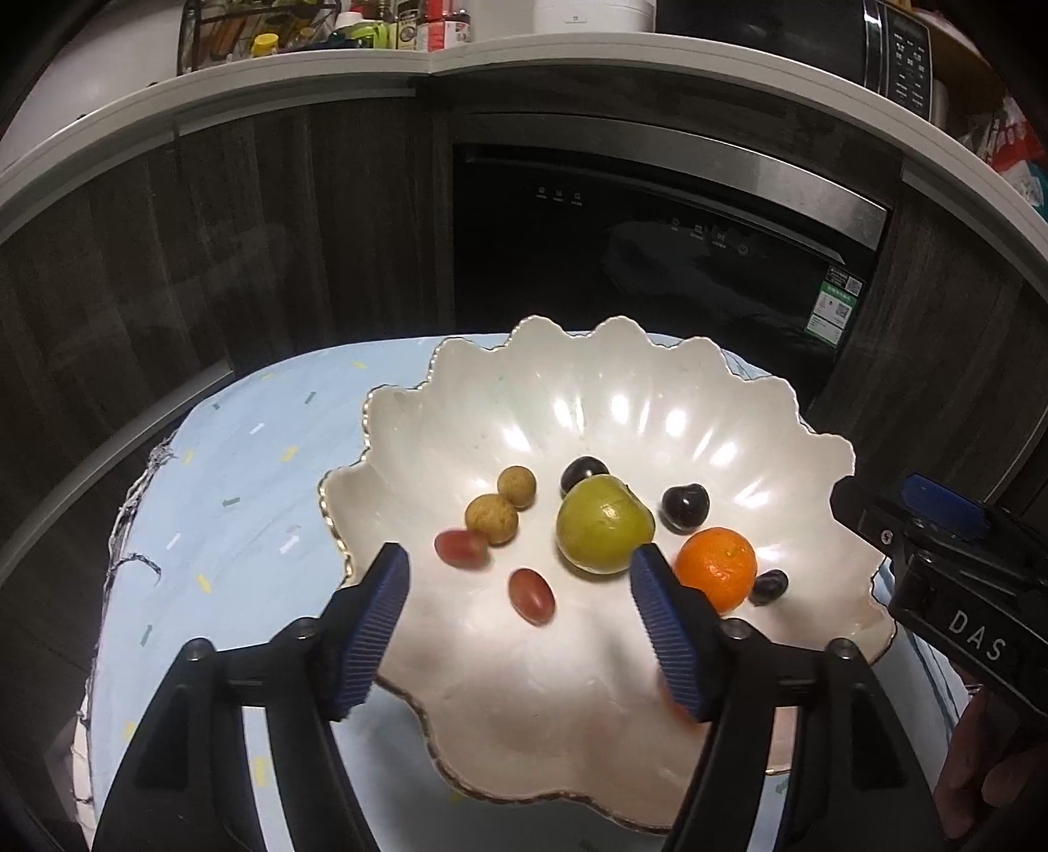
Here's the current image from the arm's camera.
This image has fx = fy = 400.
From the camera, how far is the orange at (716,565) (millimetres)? 166 millimetres
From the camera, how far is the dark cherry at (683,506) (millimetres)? 208 millimetres
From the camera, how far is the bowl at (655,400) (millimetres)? 265 millimetres
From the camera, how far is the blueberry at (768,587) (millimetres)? 172 millimetres
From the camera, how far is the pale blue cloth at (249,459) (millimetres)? 246 millimetres
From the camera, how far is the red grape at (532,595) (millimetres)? 175 millimetres
